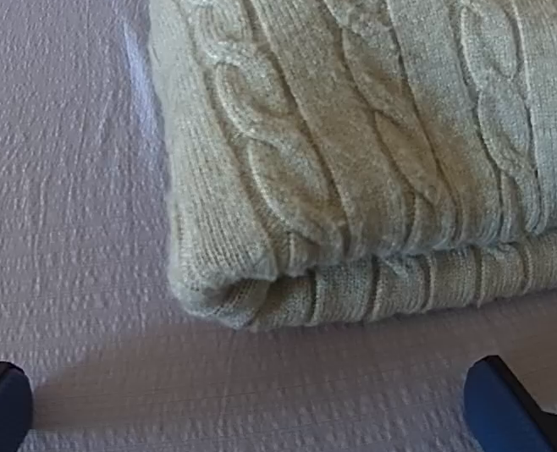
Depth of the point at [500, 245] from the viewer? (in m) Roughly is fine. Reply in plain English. The point at [500, 245] has a depth from the camera of 0.12m.
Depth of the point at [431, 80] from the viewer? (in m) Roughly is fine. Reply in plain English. The point at [431, 80] has a depth from the camera of 0.10m.
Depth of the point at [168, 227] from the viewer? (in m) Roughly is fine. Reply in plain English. The point at [168, 227] has a depth from the camera of 0.13m.
